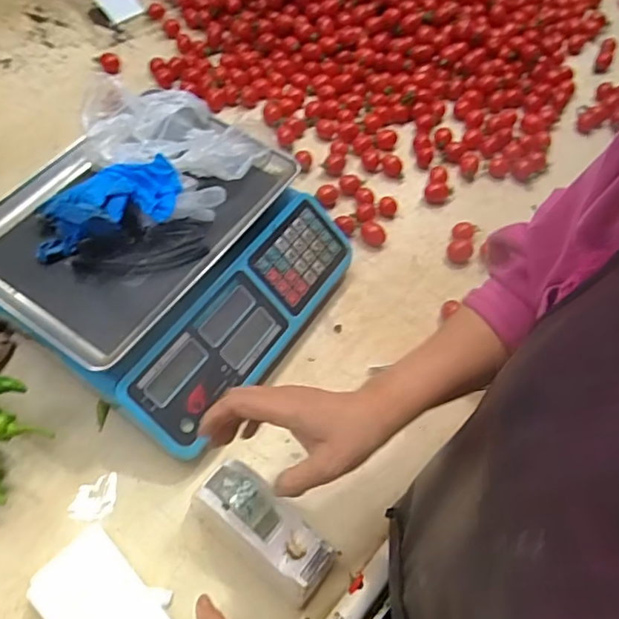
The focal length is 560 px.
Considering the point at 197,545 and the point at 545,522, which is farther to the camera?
the point at 197,545

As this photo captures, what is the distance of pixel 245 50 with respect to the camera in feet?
3.035

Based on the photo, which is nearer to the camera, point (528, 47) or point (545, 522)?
point (545, 522)

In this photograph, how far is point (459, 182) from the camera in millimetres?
822

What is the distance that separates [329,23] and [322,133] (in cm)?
21.5

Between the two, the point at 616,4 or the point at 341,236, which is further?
the point at 616,4

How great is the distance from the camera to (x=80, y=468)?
0.572 m

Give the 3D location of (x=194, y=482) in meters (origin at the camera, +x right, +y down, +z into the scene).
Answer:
(-0.118, 0.177, 0.572)

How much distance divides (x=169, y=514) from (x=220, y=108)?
24.18 inches

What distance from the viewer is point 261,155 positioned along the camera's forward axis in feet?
2.157

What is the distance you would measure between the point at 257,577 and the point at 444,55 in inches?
32.60

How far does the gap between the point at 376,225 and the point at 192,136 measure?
0.871ft

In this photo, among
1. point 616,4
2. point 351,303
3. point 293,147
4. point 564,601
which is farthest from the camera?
point 616,4

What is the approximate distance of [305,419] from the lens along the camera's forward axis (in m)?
0.433

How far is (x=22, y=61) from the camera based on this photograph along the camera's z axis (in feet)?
2.988

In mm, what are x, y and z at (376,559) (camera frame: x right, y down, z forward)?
(62, 235, 534)

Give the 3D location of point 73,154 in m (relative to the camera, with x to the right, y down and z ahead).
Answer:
(-0.276, -0.181, 0.644)

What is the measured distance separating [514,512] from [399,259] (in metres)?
0.497

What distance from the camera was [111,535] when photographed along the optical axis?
53.6 centimetres

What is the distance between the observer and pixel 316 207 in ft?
2.263

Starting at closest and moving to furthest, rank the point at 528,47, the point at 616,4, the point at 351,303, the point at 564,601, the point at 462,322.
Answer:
1. the point at 564,601
2. the point at 462,322
3. the point at 351,303
4. the point at 528,47
5. the point at 616,4

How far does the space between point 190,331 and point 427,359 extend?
245 millimetres

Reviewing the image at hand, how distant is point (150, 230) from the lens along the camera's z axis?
586 millimetres
